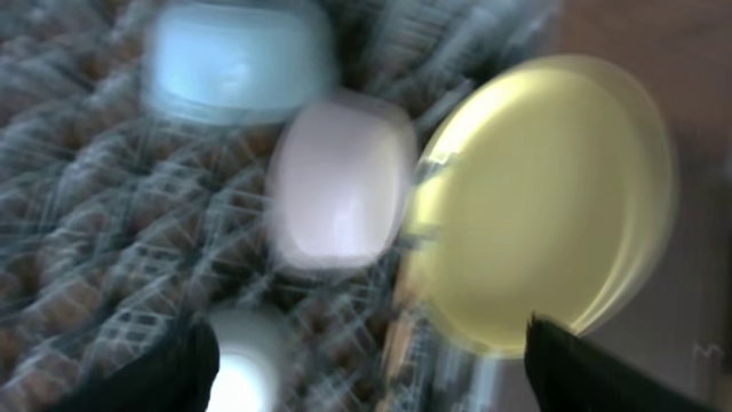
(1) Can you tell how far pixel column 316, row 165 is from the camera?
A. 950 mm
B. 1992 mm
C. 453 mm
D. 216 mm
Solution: D. 216 mm
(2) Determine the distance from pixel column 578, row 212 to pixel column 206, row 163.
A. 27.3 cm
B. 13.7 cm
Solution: A. 27.3 cm
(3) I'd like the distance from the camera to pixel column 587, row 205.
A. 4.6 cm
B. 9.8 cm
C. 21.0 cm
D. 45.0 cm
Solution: C. 21.0 cm
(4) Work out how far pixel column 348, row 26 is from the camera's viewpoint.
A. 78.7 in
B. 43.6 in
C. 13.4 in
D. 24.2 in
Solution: C. 13.4 in
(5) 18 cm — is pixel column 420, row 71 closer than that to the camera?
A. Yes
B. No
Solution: B. No
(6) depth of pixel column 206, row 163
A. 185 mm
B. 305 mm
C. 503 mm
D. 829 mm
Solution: B. 305 mm
